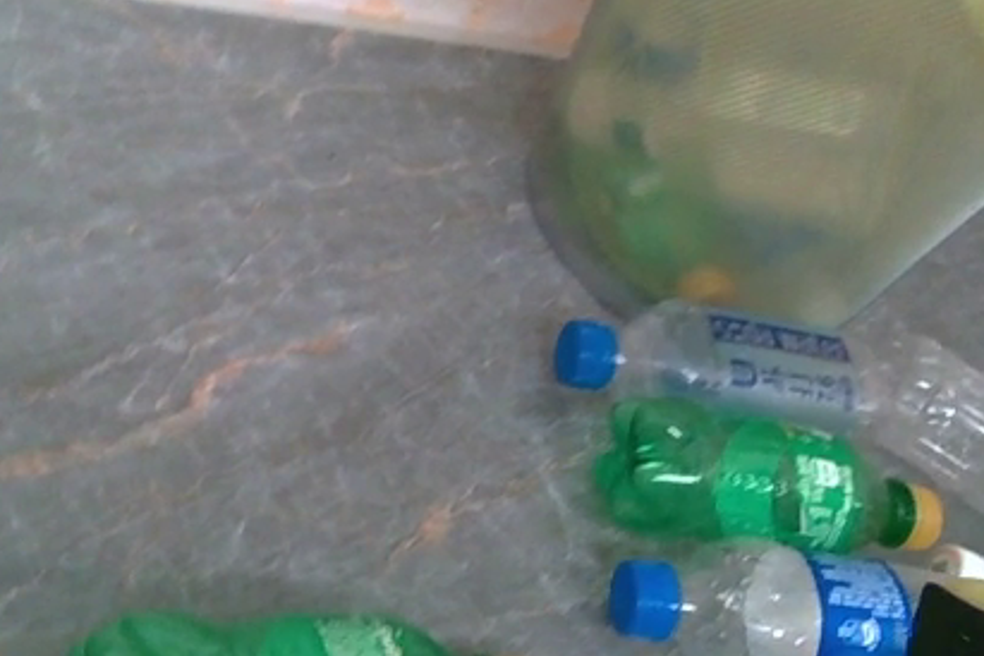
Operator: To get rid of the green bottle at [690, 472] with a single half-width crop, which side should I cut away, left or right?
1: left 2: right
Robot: 2
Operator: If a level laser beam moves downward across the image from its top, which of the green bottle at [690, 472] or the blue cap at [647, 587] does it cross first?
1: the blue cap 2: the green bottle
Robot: 2
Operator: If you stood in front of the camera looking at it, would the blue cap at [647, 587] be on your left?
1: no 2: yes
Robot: 2
